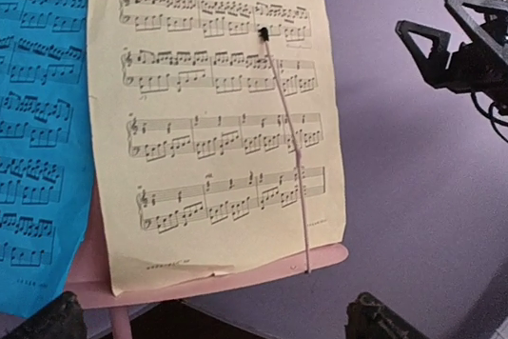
Query: Should the end effector go left or right so it's aligned with the page at pixel (x=195, y=156)?
A: right
B: left
Result: B: left
Query: Quick one: depth of the page at pixel (x=195, y=156)?
A: 45 centimetres
B: 23 centimetres
C: 88 centimetres
D: 171 centimetres
Result: B: 23 centimetres
